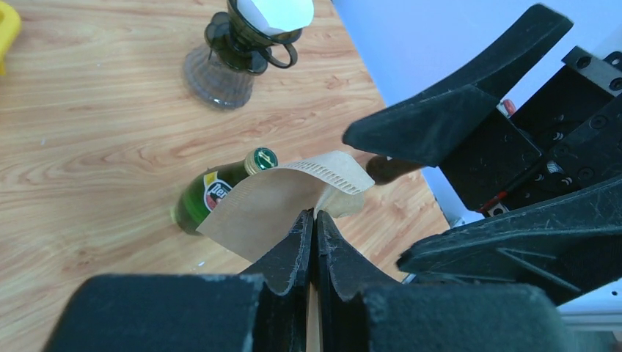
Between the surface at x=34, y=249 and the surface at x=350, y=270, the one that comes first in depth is the surface at x=350, y=270.
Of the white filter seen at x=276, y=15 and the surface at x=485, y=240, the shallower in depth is the surface at x=485, y=240.
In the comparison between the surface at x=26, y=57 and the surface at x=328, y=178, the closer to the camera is the surface at x=328, y=178.
